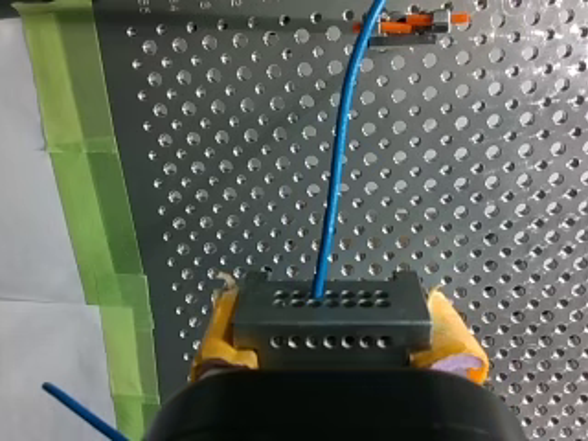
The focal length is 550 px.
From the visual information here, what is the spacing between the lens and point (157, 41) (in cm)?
36.8

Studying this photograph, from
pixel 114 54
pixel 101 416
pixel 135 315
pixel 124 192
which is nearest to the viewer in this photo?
pixel 114 54

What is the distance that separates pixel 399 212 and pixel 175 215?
6.31 inches

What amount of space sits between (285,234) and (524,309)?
0.180 metres

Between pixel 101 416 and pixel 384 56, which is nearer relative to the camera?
pixel 384 56

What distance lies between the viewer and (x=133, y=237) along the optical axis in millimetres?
414

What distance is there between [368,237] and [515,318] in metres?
0.123

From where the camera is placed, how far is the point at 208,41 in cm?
36.2

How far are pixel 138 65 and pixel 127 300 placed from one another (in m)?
0.175

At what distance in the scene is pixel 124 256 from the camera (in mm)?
420

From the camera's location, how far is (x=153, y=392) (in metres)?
0.454

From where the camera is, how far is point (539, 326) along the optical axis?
0.391 meters

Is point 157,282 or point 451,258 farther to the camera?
point 157,282

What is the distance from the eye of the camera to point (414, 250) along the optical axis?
38.6 centimetres

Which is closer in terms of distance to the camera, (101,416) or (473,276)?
(473,276)

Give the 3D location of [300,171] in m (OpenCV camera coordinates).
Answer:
(0.004, -0.033, 0.381)

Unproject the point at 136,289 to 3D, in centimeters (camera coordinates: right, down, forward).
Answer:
(-11.9, 5.3, 42.7)

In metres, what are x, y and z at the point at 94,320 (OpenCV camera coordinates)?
(-0.156, 0.079, 0.442)

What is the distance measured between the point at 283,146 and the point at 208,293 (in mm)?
127

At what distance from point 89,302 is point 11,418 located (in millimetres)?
152

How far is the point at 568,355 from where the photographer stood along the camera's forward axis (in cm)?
39.5

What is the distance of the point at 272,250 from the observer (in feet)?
1.316

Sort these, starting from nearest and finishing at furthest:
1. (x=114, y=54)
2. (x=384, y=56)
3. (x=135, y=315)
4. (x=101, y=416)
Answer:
(x=384, y=56) → (x=114, y=54) → (x=135, y=315) → (x=101, y=416)
